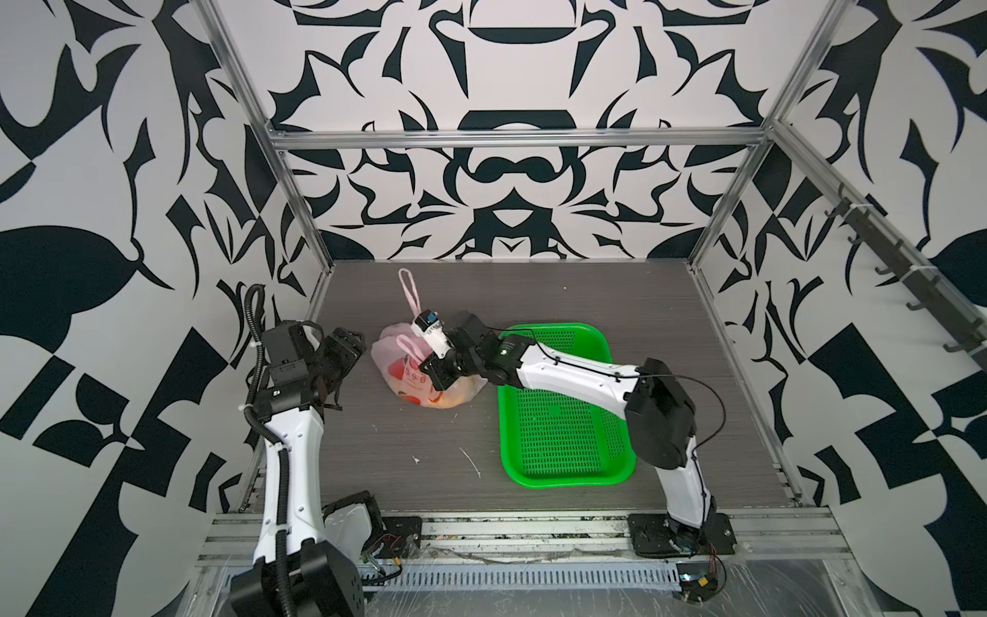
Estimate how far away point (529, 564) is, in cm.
72.6
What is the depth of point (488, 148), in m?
1.000
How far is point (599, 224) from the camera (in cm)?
119.3
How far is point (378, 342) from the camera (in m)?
0.940
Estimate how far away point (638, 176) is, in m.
1.066
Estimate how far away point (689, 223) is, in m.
1.186
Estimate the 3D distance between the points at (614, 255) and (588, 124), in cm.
46.1
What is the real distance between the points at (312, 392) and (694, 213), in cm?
111.6
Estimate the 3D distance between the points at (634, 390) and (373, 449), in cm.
63.6
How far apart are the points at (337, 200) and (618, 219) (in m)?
0.828
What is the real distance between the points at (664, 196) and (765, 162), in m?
0.241
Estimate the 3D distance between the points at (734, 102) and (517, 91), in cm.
51.3
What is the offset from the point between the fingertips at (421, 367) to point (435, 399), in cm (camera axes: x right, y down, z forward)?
1.9, 8.4, 6.2
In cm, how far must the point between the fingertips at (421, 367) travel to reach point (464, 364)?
15.6
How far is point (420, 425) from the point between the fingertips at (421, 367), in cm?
16.2
